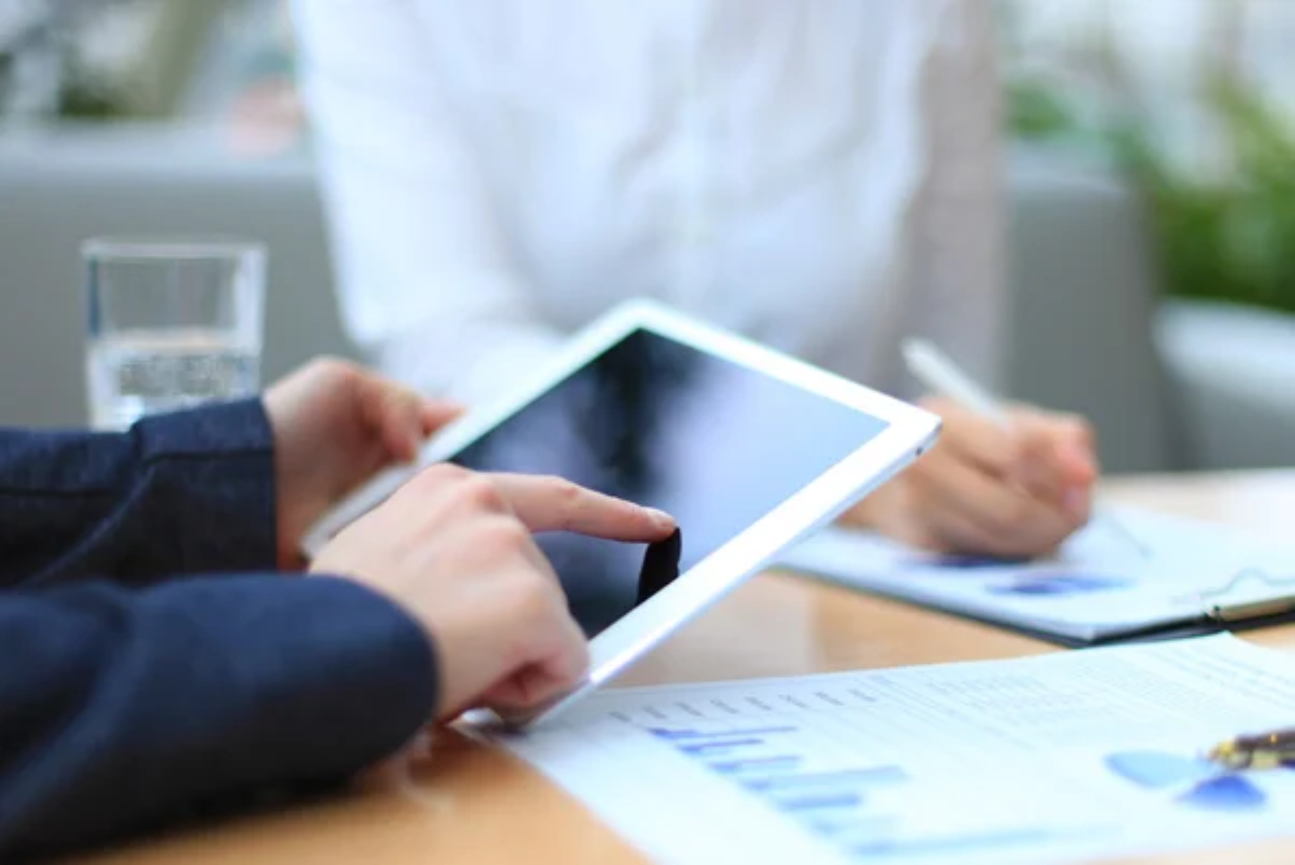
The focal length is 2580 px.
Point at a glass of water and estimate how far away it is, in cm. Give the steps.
Location: (171, 324)
Edge pixels: (89, 400), (257, 244)
Size in pixels = √((257 − 89)² + (400 − 244)²) = 229 px
True size ≈ 10.5 cm
Depth = focal length × true size ÷ size in pixels = 2580 × 10.5 ÷ 229 = 118.3 cm
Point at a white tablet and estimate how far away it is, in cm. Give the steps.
Location: (678, 462)
Edge pixels: (311, 536), (937, 419)
Size in pixels = √((937 − 311)² + (536 − 419)²) = 637 px
True size ≈ 22.6 cm
Depth = focal length × true size ÷ size in pixels = 2580 × 22.6 ÷ 637 = 91.5 cm
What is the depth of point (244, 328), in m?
1.208
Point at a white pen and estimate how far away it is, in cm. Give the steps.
Location: (974, 402)
Edge pixels: (905, 341), (1149, 553)
Size in pixels = √((1149 − 905)² + (553 − 341)²) = 323 px
True size ≈ 14.3 cm
Depth = focal length × true size ÷ size in pixels = 2580 × 14.3 ÷ 323 = 114.2 cm
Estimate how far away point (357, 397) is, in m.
1.090
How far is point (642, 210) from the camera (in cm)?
151.5
